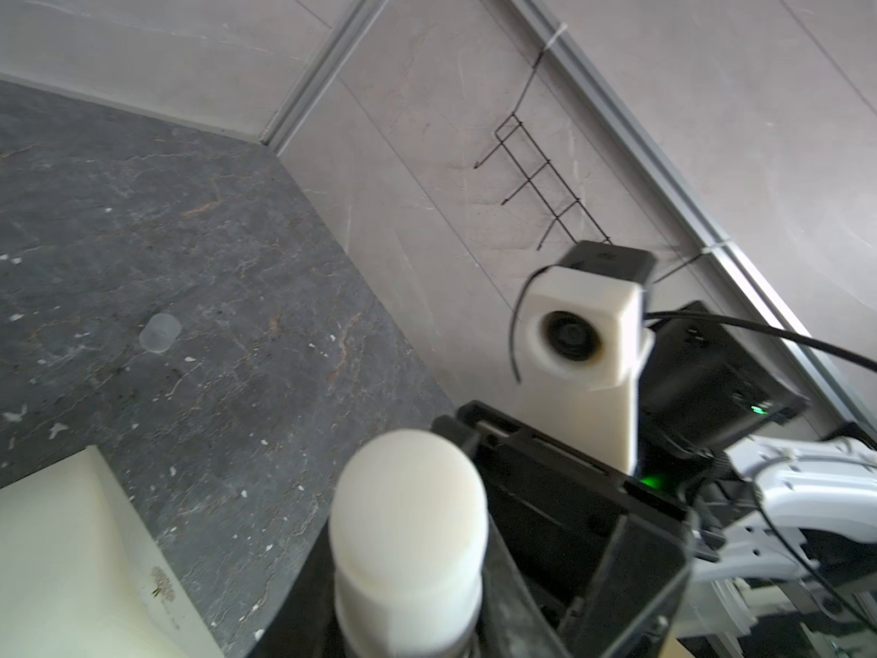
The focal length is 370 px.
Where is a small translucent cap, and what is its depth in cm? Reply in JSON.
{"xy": [159, 332], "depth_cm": 32.7}
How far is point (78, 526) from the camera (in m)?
0.24
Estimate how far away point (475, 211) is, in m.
0.67
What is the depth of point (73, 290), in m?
0.32
